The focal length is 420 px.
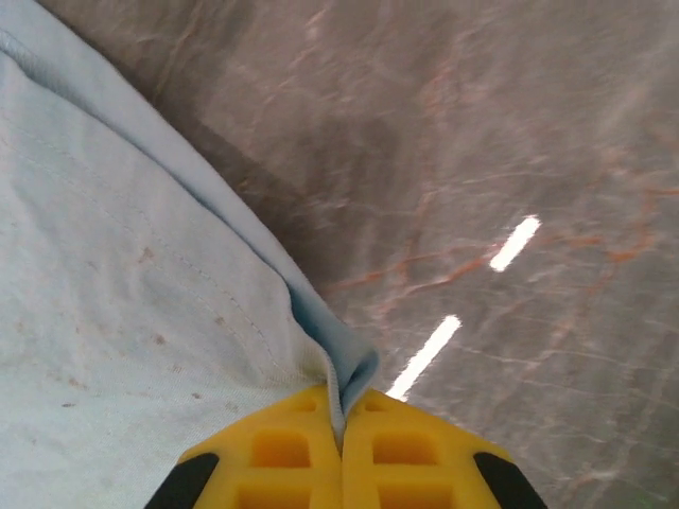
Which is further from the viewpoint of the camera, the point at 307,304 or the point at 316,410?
the point at 307,304

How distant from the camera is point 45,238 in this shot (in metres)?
0.128

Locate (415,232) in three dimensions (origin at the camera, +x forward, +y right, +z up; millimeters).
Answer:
(133, 23, 6)

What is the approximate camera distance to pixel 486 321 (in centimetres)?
13.9

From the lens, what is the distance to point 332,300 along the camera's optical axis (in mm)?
138

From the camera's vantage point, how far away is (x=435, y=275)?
0.136 m

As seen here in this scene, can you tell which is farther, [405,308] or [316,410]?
[405,308]

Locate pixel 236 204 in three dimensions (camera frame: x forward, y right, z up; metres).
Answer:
(0.127, -0.033, 0.014)

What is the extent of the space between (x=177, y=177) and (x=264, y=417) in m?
0.082

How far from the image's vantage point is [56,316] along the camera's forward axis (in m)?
0.134

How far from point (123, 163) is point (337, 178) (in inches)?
2.56

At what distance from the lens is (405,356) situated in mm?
142

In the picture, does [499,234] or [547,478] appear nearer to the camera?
[499,234]

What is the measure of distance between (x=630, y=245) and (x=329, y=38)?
11.5 centimetres

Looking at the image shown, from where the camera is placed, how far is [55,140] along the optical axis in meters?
0.124

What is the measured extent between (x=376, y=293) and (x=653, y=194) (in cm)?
9.3

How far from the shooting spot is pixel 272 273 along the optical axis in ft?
0.416

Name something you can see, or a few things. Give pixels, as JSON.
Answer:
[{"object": "folded hem", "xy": [336, 366]}]
